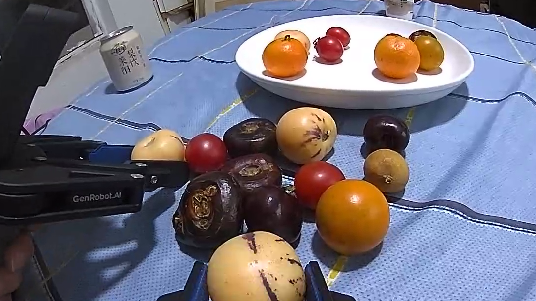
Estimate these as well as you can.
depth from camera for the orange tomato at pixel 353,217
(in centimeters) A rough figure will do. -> around 13 cm
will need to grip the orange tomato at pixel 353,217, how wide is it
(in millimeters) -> around 37 mm
